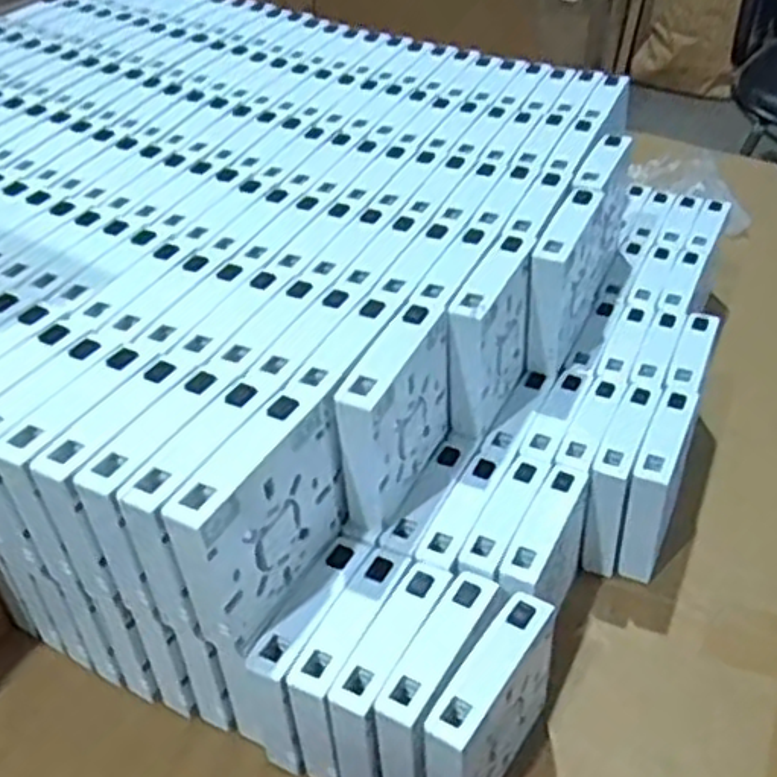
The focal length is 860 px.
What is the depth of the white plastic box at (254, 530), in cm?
38.9
